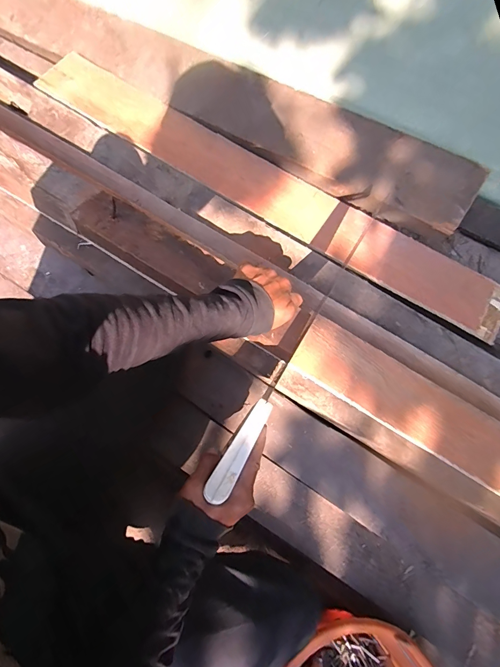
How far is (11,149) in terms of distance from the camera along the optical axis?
517mm

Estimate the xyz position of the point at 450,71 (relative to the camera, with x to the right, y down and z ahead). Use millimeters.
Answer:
(357, -467, 649)

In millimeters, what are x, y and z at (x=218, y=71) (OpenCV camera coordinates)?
(-65, -507, 673)

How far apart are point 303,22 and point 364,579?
1.028 metres

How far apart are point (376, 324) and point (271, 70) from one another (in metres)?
0.572

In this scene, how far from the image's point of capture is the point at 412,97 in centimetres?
68.7

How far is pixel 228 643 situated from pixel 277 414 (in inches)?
12.60

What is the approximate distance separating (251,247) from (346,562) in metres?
0.580

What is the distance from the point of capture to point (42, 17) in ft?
2.334

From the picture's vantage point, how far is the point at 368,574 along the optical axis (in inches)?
22.51

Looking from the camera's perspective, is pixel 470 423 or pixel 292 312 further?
pixel 470 423

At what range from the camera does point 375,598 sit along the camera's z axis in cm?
57.5

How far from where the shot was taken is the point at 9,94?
66.5 centimetres

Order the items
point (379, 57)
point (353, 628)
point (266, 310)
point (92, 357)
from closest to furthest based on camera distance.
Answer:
point (92, 357), point (266, 310), point (353, 628), point (379, 57)

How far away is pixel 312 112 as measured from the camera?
64.0 centimetres

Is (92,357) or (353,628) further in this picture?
(353,628)

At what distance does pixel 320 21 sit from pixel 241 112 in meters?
0.219

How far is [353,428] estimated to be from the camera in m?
0.526

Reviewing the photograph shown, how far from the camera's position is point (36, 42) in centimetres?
73.0

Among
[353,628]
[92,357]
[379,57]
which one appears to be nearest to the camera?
[92,357]

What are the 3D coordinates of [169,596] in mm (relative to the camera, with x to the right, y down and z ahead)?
(-82, 269, 325)

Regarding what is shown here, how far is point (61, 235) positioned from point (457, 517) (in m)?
0.780
